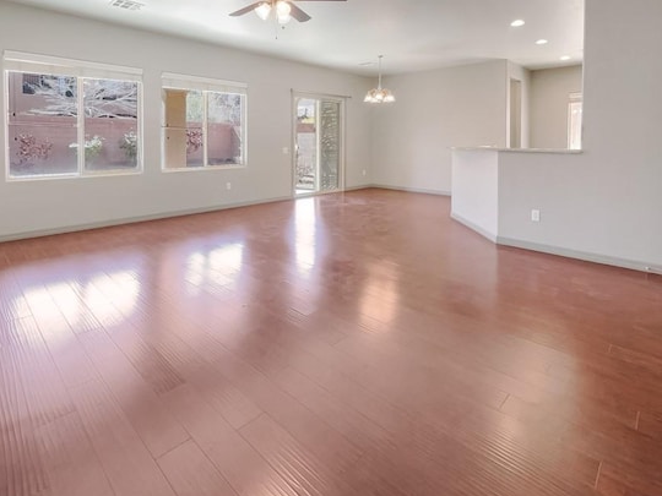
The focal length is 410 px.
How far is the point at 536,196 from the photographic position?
15.0 feet

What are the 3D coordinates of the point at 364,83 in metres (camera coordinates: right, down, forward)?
(0.84, -4.11, 10.17)

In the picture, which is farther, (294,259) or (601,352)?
(294,259)

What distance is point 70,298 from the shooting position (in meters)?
3.24

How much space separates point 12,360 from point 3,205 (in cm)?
375

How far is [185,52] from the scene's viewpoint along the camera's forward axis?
6.54m

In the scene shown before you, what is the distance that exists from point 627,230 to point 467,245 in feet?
5.10

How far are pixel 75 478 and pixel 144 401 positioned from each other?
46 centimetres

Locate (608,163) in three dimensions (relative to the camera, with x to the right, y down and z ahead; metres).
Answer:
(2.72, -0.83, 4.03)

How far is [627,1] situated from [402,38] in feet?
10.8

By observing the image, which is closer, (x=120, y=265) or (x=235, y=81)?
(x=120, y=265)

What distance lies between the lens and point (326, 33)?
615 centimetres

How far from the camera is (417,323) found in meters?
2.78

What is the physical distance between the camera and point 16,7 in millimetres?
4847

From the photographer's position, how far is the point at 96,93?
5.74 metres

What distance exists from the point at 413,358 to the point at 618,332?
1.40 m

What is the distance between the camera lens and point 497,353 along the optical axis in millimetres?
2380

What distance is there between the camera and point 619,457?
62.2 inches

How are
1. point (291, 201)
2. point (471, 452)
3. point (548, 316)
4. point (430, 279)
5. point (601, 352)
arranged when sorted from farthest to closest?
1. point (291, 201)
2. point (430, 279)
3. point (548, 316)
4. point (601, 352)
5. point (471, 452)

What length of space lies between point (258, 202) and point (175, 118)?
86.8 inches

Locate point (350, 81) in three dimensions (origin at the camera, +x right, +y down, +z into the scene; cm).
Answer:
(46, -400, 975)

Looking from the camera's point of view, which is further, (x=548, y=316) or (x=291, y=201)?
(x=291, y=201)

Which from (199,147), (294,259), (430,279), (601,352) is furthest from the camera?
(199,147)
